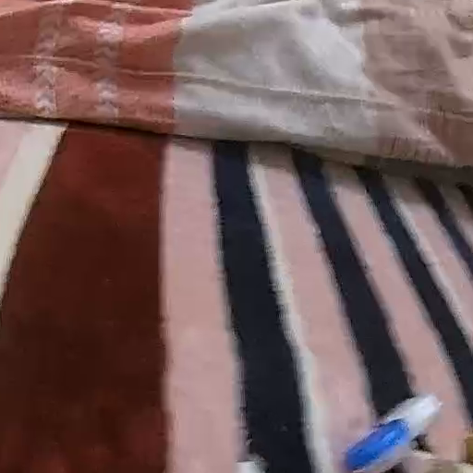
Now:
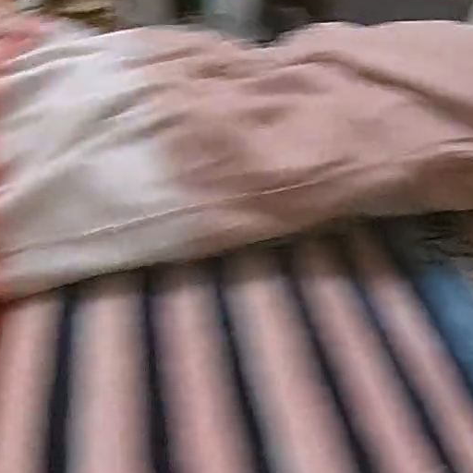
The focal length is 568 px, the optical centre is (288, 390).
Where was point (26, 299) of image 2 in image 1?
[179, 139]
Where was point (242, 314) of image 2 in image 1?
[410, 227]
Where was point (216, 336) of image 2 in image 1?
[388, 240]
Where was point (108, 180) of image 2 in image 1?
[314, 45]
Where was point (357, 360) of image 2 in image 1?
out of view
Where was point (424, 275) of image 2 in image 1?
out of view
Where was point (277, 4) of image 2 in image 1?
out of view
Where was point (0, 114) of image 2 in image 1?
out of view
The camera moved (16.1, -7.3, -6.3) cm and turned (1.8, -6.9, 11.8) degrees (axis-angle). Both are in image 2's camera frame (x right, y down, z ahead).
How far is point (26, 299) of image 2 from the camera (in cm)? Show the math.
Same point in image 1: (179, 139)
Lens distortion: too large to triangulate
Depth by eye ≈ 45.0 cm
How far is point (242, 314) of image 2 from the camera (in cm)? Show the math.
Same point in image 1: (410, 227)
Lens distortion: too large to triangulate
Depth by eye ≈ 48.7 cm
